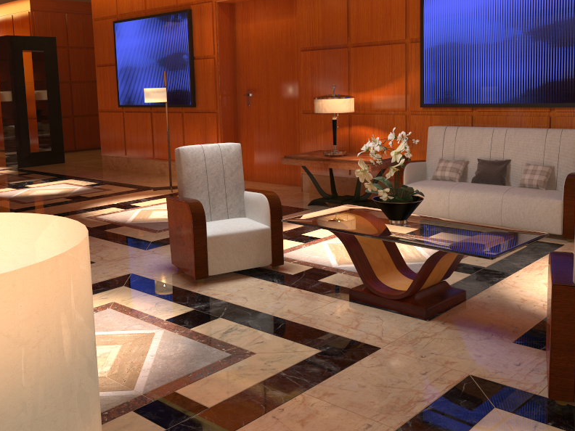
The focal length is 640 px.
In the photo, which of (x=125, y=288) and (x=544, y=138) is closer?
(x=125, y=288)

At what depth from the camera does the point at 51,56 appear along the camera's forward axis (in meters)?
12.3

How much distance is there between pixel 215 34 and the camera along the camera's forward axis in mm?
9146

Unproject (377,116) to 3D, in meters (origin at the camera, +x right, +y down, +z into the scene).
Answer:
(1.06, -1.17, 7.54)

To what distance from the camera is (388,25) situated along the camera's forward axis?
7.24 metres

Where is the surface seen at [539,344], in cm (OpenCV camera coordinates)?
(134, 69, 353)

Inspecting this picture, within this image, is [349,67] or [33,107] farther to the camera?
[33,107]

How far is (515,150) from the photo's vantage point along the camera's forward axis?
623cm

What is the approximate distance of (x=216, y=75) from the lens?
9281 mm

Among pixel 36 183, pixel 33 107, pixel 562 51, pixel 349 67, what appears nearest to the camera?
pixel 562 51

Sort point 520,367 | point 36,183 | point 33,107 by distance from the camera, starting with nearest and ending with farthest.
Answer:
point 520,367, point 36,183, point 33,107

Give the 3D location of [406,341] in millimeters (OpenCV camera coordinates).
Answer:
(655, 689, 3604)

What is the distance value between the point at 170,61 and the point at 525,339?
7.61 meters

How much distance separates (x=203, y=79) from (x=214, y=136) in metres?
0.87

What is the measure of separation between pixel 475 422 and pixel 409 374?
49 cm

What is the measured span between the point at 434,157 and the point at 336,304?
10.2ft

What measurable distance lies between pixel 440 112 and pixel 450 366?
427 cm

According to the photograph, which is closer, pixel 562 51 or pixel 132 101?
pixel 562 51

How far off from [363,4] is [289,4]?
1.54 meters

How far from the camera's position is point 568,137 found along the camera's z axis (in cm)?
591

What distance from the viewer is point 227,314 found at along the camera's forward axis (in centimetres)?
408

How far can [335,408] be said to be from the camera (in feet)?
9.48

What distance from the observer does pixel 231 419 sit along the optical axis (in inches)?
111
